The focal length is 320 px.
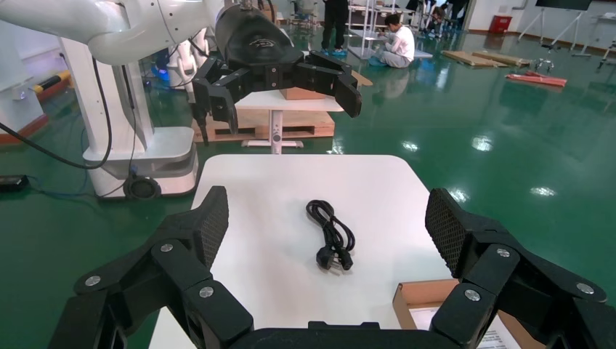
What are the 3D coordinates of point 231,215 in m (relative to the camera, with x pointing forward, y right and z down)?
(0.725, -0.180, 0.086)

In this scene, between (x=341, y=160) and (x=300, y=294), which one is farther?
(x=341, y=160)

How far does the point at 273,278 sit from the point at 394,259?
0.233 metres

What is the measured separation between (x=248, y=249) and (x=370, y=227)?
0.854 ft

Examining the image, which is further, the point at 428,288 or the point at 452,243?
the point at 428,288

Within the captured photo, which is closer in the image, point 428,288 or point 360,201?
point 428,288

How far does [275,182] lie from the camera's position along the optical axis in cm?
83.7

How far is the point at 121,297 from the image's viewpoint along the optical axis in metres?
0.088

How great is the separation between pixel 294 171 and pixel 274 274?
1.175ft

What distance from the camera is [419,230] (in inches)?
26.60

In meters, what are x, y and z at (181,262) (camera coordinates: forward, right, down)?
(0.093, -0.038, 0.025)

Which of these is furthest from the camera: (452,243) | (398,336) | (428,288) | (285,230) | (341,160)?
(341,160)

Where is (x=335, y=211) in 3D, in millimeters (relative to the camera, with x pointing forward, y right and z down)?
(732, 60, 78)

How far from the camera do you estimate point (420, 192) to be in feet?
2.611

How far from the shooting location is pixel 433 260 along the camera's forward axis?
60.5 cm

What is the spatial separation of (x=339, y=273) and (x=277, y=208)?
0.231 m

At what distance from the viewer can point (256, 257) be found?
617 mm

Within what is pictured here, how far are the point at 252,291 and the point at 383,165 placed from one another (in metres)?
0.522

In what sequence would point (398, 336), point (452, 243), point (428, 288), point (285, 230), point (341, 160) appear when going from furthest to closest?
point (341, 160), point (285, 230), point (428, 288), point (452, 243), point (398, 336)

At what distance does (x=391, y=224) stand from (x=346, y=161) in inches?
11.12

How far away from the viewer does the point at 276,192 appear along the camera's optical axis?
0.800 m

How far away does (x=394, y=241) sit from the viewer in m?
0.652

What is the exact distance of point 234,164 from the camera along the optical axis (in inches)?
35.89
